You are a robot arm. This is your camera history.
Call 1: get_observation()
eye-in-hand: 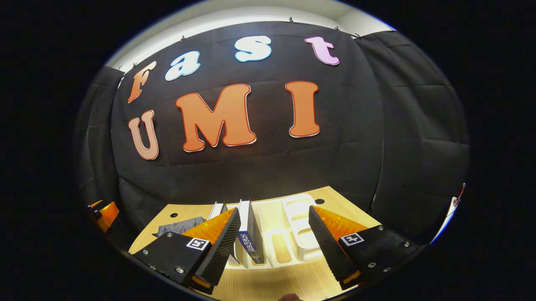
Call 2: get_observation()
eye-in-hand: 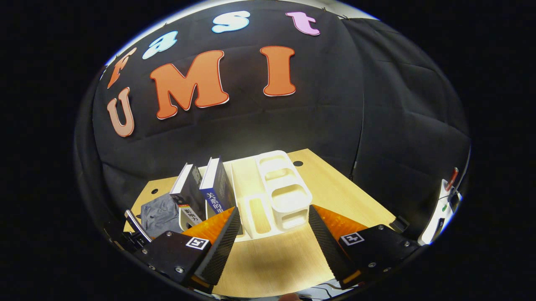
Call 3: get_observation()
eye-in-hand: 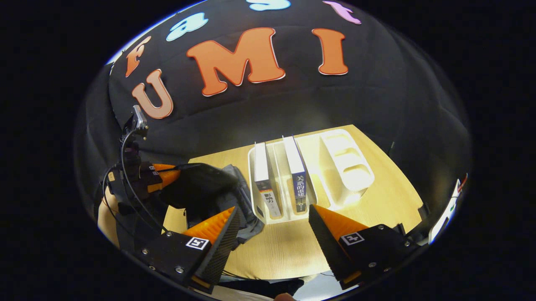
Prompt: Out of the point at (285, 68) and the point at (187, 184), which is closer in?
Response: point at (187, 184)

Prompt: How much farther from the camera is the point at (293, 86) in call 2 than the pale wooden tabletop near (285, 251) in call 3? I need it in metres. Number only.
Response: 0.209

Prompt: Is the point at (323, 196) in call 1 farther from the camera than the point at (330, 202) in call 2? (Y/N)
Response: Y.

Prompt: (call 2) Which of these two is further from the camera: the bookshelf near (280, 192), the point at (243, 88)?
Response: point at (243, 88)

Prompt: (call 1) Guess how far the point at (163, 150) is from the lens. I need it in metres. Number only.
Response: 0.522

